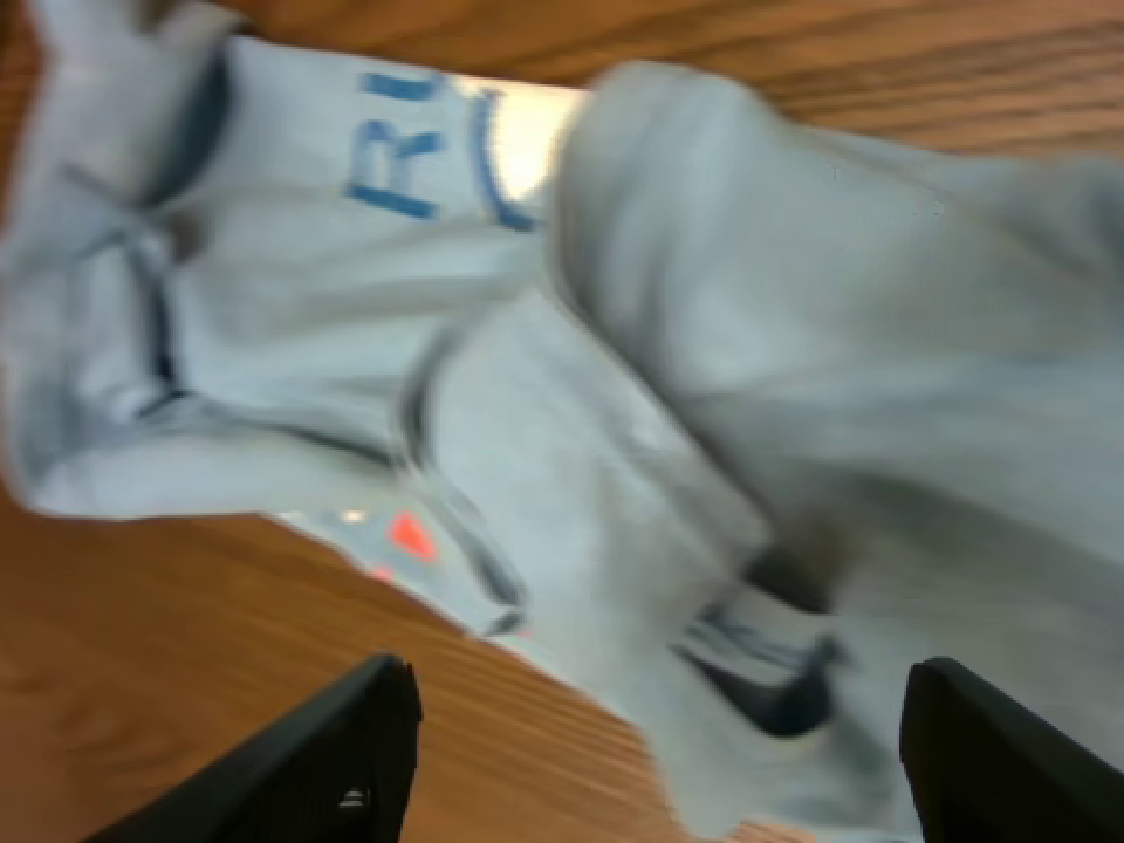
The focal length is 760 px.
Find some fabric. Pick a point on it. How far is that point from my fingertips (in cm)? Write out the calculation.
Where the fingertips would meet: at (656, 697), depth ≈ 9.5 cm
Fabric: at (1005, 385), depth ≈ 17.1 cm
Forward = object depth - fingertip depth = 17.1 - 9.5 = 7.6 cm
Right of the fingertips ≈ 7.9 cm
Down from the fingertips ≈ -4.2 cm
Distance = √(forward² + right² + down²) = √(7.6² + 7.9² + (-4.2)²) = 11.7 cm
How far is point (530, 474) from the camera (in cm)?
15.7
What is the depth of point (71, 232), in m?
0.206
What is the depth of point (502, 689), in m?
0.235
